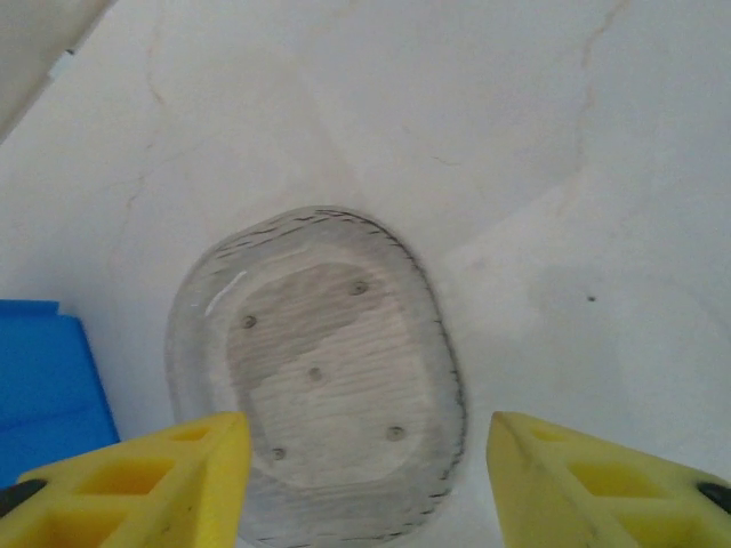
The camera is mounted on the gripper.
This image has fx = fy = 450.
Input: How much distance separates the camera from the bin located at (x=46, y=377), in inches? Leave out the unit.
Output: 9.3
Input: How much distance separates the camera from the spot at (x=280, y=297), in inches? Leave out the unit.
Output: 8.7
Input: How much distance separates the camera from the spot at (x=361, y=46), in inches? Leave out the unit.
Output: 8.3
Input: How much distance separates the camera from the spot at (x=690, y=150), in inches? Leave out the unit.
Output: 6.2
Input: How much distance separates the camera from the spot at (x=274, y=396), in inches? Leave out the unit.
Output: 8.7
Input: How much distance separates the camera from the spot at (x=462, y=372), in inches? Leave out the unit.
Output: 7.3
